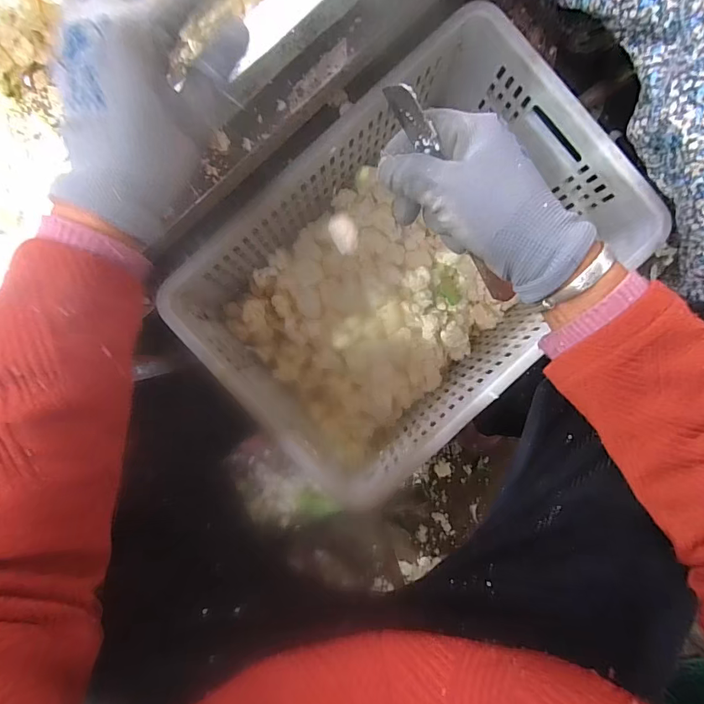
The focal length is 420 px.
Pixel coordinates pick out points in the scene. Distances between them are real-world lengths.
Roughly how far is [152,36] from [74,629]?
0.960ft

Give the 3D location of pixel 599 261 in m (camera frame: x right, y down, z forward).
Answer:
(0.133, -0.049, 0.228)

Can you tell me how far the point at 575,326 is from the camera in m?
0.243

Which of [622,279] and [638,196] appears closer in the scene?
[622,279]

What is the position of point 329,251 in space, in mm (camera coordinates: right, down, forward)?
(-31, -142, 603)

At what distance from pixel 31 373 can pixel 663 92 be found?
0.544 m

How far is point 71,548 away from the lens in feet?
0.730

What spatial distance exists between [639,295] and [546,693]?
0.190m

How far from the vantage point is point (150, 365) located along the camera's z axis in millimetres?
590

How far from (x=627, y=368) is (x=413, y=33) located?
1.364 ft

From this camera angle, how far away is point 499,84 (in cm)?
54.6

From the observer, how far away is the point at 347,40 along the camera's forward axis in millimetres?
363

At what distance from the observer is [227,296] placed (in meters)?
0.644

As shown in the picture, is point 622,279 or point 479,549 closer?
point 622,279

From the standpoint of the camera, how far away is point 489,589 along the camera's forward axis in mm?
346

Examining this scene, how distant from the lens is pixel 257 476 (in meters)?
0.559

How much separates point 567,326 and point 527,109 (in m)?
0.424

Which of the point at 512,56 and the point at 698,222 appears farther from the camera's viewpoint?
the point at 512,56

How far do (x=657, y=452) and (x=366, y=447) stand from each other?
44.9cm

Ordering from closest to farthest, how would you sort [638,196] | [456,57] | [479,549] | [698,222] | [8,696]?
[8,696] → [479,549] → [698,222] → [638,196] → [456,57]

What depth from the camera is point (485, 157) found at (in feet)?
0.773

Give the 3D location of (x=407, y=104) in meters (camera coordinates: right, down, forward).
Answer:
(0.032, -0.144, 0.247)

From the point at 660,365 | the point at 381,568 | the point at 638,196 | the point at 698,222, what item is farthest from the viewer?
the point at 381,568
